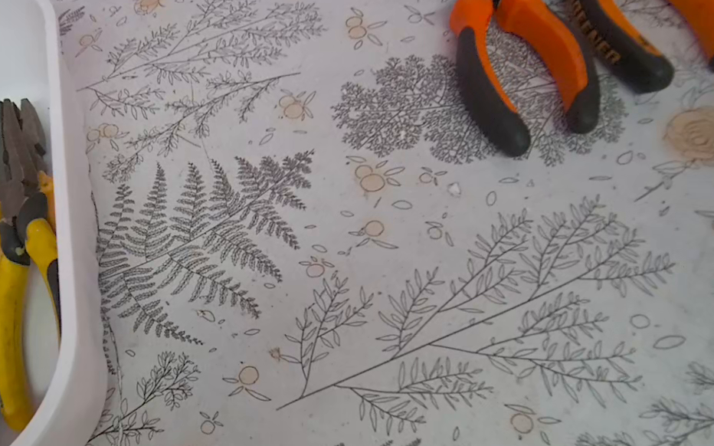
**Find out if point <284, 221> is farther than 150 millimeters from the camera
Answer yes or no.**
Yes.

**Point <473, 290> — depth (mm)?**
237

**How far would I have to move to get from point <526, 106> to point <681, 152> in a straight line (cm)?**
6.2

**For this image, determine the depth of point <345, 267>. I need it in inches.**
9.4

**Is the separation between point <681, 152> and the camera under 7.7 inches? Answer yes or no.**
No.

